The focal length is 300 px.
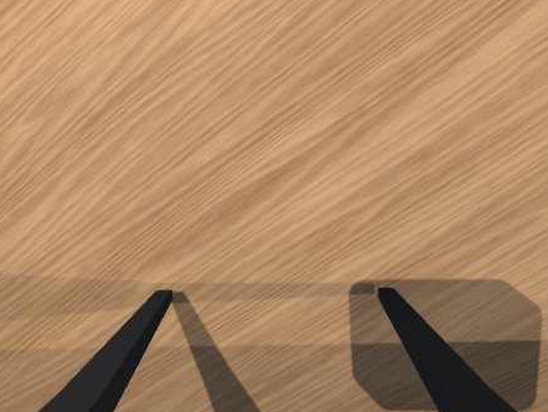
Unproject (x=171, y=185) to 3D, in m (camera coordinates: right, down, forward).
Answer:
(-0.048, -0.010, 0.145)

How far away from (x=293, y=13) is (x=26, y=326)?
0.21 m

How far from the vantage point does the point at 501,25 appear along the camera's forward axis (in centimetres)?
12.2

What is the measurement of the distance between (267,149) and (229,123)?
0.066ft

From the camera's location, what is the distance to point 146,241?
153 mm

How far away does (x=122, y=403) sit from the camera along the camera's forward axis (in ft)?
0.58

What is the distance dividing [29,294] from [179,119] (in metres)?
0.12

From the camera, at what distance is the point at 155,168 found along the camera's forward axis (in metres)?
0.14

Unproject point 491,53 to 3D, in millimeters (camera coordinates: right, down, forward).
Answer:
(91, -64, 125)

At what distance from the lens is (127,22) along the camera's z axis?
12.9cm

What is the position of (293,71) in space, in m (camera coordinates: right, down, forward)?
(0.008, -0.058, 0.130)

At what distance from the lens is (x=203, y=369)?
17.0 cm

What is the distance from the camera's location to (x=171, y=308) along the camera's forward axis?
161 mm

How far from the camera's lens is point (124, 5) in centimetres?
12.7

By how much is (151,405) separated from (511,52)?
25.1 centimetres

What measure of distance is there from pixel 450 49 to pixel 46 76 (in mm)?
175

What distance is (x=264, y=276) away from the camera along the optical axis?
0.506 feet
